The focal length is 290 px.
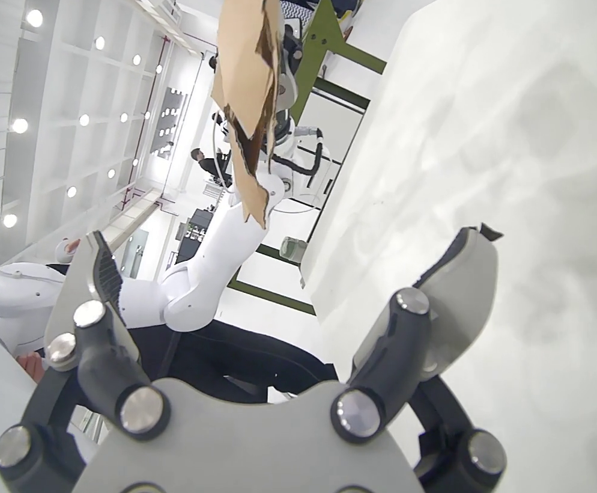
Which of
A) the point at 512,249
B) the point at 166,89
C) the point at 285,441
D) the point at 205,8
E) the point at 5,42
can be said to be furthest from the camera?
the point at 166,89

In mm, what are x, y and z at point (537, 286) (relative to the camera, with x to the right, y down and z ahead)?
(181, 31, 236)

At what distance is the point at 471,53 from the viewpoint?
0.355 m

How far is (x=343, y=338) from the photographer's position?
487 millimetres

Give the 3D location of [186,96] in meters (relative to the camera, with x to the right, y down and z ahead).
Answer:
(-2.361, -3.118, 5.510)

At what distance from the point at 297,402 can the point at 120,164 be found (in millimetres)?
6821

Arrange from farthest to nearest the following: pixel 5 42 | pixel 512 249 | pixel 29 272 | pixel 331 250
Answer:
1. pixel 5 42
2. pixel 331 250
3. pixel 29 272
4. pixel 512 249

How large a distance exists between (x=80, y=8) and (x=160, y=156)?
9.055 ft

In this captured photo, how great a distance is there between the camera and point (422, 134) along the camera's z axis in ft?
1.366

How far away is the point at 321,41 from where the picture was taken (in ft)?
1.950

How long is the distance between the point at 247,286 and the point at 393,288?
0.423m

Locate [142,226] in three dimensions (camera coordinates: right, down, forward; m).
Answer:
(-3.115, -0.367, 5.357)

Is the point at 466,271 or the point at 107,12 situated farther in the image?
the point at 107,12

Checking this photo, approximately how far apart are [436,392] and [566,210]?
0.739ft

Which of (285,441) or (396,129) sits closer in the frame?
(285,441)

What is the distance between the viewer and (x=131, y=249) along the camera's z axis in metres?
5.362

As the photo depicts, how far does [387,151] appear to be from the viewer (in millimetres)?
499

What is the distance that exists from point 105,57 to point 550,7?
20.253ft

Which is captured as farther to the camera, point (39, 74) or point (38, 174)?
point (38, 174)

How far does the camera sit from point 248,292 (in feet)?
2.424

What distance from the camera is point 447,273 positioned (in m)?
0.086

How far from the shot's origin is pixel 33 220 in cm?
394.7

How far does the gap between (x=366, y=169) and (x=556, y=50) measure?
32.8 cm
